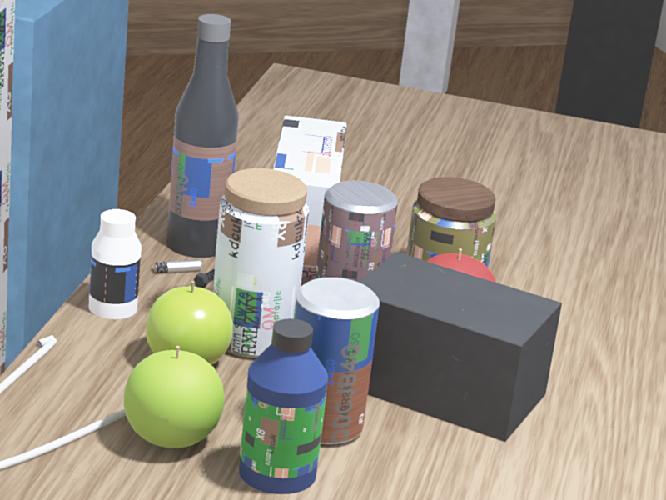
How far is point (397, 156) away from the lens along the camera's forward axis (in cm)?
197.7

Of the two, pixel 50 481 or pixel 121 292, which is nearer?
pixel 50 481

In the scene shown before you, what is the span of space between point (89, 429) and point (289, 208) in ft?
0.820

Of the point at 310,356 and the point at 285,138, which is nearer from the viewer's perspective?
the point at 310,356

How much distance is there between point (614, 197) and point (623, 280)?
21.4 cm

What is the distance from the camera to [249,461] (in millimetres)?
1332

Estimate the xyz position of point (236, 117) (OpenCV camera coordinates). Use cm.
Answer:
(-9.1, -12.4, 164.7)

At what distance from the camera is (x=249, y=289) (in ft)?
4.874

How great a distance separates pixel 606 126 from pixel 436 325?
0.781 metres

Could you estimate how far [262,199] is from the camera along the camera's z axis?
145.5 centimetres

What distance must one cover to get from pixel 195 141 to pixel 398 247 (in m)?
0.249

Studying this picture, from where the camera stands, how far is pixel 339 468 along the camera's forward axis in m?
1.374

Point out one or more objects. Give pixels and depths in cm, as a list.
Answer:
- can [341, 349]: 136.1 cm
- box [459, 345]: 142.4 cm

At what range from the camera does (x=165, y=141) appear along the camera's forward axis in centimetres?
417.8

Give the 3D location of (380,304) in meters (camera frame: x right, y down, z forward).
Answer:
(0.039, 0.045, 1.445)

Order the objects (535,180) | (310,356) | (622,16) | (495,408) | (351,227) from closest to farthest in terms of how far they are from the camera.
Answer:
(310,356) → (495,408) → (351,227) → (535,180) → (622,16)

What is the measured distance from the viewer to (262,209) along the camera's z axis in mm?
1457

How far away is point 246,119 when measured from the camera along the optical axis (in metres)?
2.031
